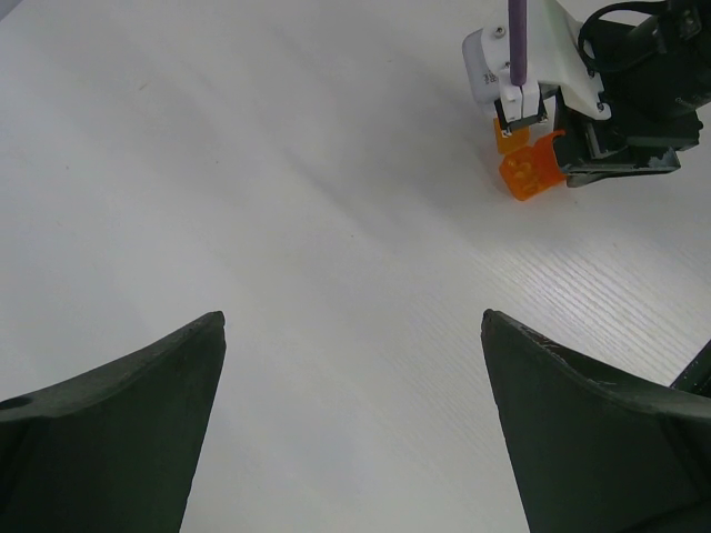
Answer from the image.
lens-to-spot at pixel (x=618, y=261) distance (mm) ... 354
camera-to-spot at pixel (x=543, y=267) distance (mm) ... 359
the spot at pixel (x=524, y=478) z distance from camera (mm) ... 112
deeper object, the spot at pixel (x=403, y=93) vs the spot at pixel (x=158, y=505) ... spot at pixel (x=403, y=93)
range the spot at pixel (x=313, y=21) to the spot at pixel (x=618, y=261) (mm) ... 351
